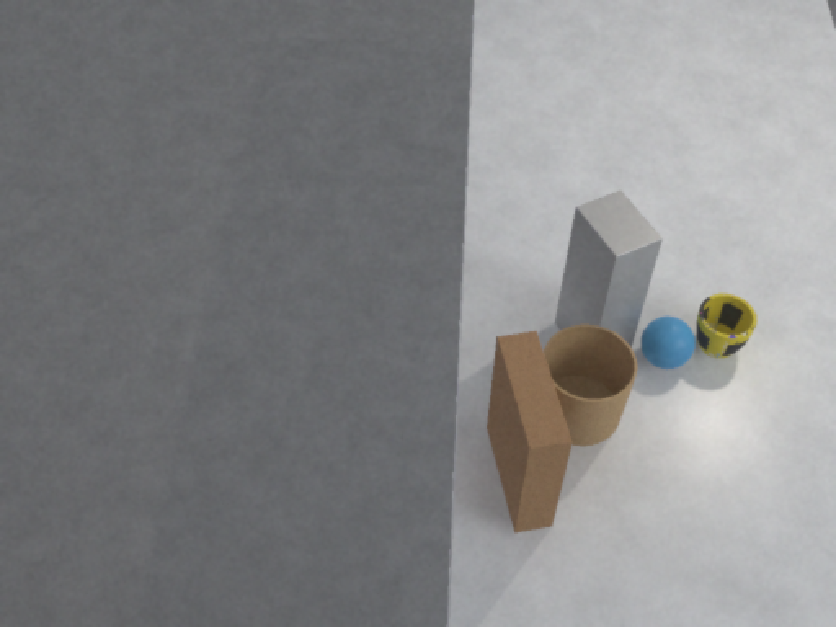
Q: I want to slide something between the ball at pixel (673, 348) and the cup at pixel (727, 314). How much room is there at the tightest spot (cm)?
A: 0.9 centimeters.
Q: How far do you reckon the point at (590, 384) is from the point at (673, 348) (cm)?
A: 11.1 centimeters.
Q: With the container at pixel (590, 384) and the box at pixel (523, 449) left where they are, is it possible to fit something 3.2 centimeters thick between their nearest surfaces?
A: No.
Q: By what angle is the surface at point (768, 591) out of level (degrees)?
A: 0°.
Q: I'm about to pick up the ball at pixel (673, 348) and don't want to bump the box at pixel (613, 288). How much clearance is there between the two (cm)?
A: 0.8 centimeters.
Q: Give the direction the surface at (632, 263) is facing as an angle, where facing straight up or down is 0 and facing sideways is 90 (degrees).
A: 90°.
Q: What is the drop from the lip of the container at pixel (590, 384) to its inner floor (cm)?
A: 9.8 centimeters.
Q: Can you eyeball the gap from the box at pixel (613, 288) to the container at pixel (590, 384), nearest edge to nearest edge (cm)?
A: 0.8 centimeters.
